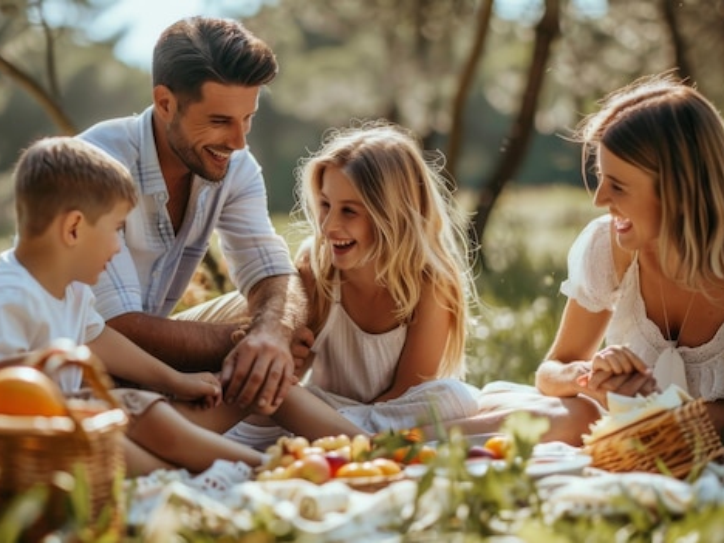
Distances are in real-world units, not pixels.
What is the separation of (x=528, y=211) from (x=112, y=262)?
20.3m

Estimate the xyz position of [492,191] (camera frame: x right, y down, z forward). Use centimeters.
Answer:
(85, -52, 835)

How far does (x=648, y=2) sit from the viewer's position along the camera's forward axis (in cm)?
1422

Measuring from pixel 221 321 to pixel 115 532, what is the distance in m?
2.34

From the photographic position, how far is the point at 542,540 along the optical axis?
2.69m

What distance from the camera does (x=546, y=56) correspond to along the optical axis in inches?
315

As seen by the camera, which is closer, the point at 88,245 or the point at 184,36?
the point at 88,245

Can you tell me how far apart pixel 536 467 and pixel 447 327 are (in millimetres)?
1302

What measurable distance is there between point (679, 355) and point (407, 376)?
0.99m

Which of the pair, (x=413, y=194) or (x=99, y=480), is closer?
(x=99, y=480)

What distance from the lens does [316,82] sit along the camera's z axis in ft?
110

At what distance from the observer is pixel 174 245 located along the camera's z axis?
499cm

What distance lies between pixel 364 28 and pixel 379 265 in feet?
62.7

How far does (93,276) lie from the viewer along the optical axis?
3.73 m

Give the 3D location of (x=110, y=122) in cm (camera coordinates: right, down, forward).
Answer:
(-97, -57, 493)

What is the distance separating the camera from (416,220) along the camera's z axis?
16.1 feet

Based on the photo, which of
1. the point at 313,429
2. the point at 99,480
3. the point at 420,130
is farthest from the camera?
the point at 420,130

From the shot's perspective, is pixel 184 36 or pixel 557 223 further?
pixel 557 223

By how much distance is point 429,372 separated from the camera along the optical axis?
189 inches

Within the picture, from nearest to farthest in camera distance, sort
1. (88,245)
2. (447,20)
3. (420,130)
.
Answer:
(88,245)
(447,20)
(420,130)

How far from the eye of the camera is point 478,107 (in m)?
39.2

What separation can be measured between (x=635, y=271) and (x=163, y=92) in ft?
6.17

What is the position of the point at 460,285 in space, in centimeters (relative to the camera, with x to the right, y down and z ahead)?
(37, 5, 488)
